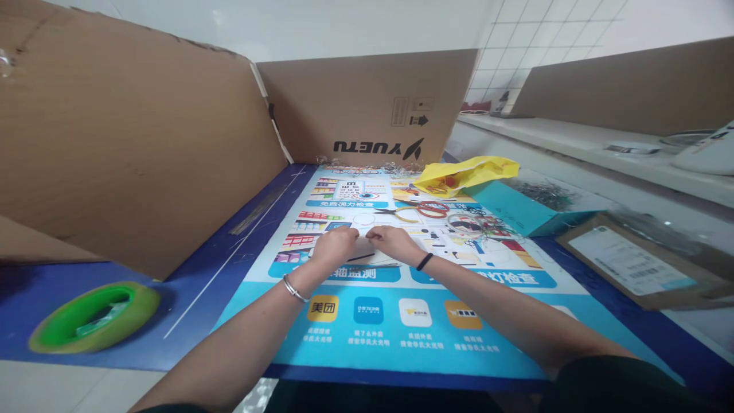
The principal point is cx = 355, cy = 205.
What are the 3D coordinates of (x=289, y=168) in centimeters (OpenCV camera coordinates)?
(-30.6, -22.7, 84.2)

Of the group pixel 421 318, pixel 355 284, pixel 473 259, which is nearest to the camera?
pixel 421 318

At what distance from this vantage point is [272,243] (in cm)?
41.6

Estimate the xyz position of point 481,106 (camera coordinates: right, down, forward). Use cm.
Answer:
(71.1, -74.3, 102.7)

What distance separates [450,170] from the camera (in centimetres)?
55.7

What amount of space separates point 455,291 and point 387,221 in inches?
9.60

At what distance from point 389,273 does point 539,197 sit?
17.87 inches

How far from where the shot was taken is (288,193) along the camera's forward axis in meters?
0.630

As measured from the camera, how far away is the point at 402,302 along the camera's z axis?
0.973ft

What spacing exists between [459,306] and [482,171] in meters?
0.443

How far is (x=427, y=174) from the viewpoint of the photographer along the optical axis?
1.928 feet

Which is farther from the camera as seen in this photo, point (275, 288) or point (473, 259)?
point (473, 259)

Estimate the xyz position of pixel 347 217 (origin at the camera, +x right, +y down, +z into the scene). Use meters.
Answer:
(-0.022, 0.046, 0.493)

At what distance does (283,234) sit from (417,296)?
12.93 inches

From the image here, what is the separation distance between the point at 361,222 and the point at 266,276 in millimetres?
256

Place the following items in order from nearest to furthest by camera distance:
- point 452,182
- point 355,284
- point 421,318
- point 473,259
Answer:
point 421,318 → point 355,284 → point 473,259 → point 452,182

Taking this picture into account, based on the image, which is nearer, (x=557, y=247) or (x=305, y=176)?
(x=557, y=247)

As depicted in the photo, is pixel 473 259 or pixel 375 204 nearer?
pixel 473 259

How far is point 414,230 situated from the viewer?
1.460 feet

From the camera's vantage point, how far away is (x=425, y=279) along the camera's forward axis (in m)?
0.328

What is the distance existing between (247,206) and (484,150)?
1.052 metres

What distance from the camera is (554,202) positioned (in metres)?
0.442

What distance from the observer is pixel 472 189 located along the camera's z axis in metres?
0.574
